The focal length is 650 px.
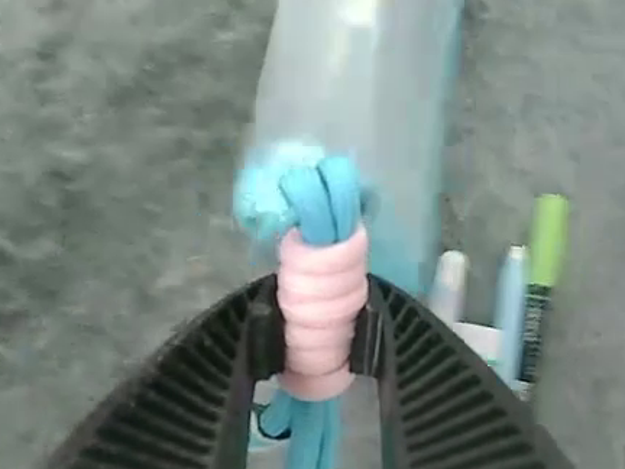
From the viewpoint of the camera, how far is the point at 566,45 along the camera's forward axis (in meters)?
0.310

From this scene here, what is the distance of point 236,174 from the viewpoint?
26.8 cm

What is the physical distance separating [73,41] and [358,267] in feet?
0.635

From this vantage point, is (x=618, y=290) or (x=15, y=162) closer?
(x=15, y=162)

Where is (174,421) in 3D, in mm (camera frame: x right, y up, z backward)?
(-19, -26, -94)

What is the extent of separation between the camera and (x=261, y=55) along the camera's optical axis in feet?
0.922

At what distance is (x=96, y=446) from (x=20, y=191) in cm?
18.9

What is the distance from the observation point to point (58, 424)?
0.248m

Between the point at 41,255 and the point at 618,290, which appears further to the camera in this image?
the point at 618,290

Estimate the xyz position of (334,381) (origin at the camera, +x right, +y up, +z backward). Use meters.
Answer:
(0.005, -0.029, -0.131)

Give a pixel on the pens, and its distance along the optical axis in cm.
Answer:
[515,278], 27.9 cm

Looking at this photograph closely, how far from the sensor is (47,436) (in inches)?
9.71

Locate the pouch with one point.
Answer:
(372,64)

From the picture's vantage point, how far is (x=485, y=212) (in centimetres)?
28.5

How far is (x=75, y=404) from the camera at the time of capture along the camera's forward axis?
249mm

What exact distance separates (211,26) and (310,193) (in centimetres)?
18.9

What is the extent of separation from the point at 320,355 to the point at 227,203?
14.9 cm

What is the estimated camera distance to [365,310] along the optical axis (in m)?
0.123
